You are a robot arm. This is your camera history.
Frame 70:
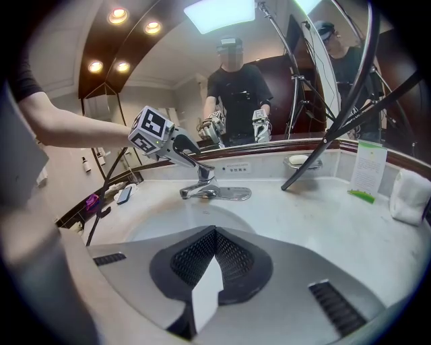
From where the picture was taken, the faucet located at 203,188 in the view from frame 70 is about 11.5 inches away.
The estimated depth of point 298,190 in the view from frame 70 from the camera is 9.9 inches.
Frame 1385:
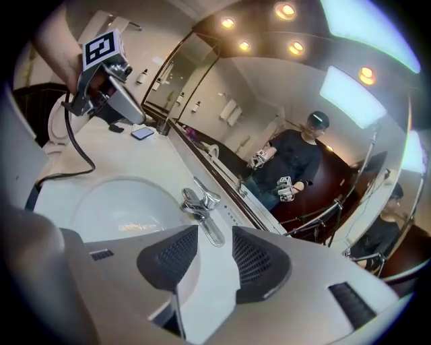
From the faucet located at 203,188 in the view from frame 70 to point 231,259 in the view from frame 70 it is 8.8 inches.
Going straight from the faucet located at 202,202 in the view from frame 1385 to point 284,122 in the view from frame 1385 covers 84.5 inches.
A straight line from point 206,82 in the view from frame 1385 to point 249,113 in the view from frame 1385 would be 41.5 inches long.
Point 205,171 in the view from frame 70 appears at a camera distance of 12.0 inches.
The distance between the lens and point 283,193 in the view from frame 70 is 10.5 inches.
